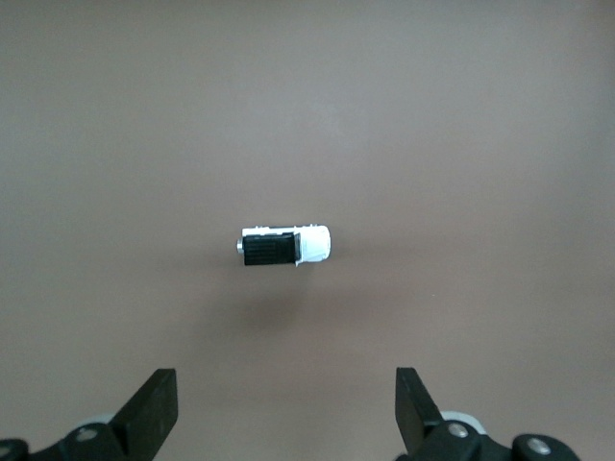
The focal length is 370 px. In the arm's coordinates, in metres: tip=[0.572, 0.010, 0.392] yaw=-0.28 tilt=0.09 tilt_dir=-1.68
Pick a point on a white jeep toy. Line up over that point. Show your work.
White jeep toy: pixel (285, 245)
Spot straight below the gripper: (299, 235)
Offset right in the picture ~ -0.018 m
Offset up in the picture ~ -0.013 m
Picture right, in the arm's axes = (cos(yaw), sin(yaw)) = (cos(-0.28), sin(-0.28)) = (0.961, -0.276)
Picture up, in the arm's axes = (-sin(yaw), cos(yaw)) = (0.276, 0.961)
Move = offset right * picture right + offset up * picture up = -0.018 * (0.961, -0.276) + (-0.013) * (0.276, 0.961) = (-0.021, -0.008) m
Goal = tip + move = (0.572, 0.010) + (-0.021, -0.008) = (0.551, 0.002) m
Length of the move = sqrt((-0.021)**2 + (-0.008)**2) = 0.022 m
Lined up to begin with (within 0.02 m)? 0.022 >= 0.02, so no
